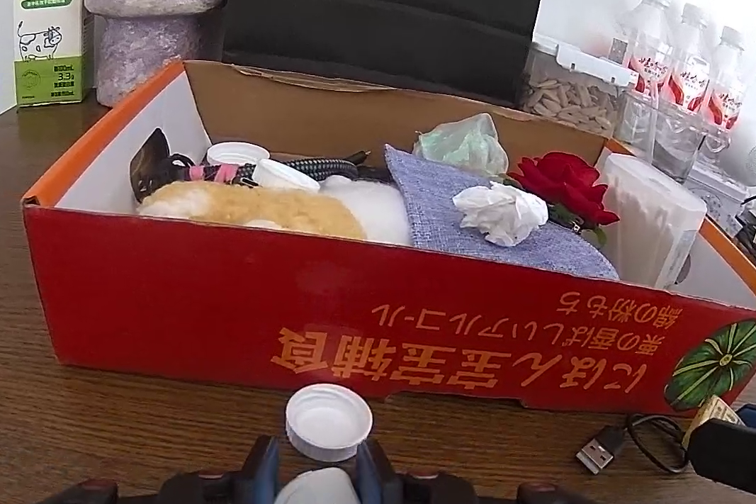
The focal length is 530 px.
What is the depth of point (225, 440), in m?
0.180
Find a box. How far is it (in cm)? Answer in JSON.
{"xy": [147, 295], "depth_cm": 16.8}
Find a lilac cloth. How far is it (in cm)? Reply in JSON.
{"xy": [427, 183], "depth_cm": 25.4}
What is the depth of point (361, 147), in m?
0.364
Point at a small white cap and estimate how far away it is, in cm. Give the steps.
Pixel: (329, 420)
Edges: (285, 423), (372, 423)
Span in the image = 372 - 285 = 87 px
True span: about 2.9 cm
Depth = focal length * true span / span in the image = 530 * 2.9 / 87 = 17.7 cm
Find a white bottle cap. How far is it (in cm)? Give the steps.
Pixel: (234, 148)
Edges: (206, 153), (269, 153)
Span in the image = 269 - 206 = 63 px
True span: about 4.2 cm
Depth = focal length * true span / span in the image = 530 * 4.2 / 63 = 35.3 cm
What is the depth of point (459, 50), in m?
0.391
